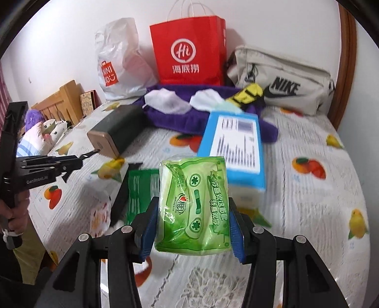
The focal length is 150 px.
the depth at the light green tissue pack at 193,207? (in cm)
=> 9.6cm.
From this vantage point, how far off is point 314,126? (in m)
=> 0.322m.
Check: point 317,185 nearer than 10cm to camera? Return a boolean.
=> False
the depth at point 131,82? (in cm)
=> 47.4cm.
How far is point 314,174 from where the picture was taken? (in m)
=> 0.208m.
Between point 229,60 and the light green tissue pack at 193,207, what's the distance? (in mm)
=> 525mm.
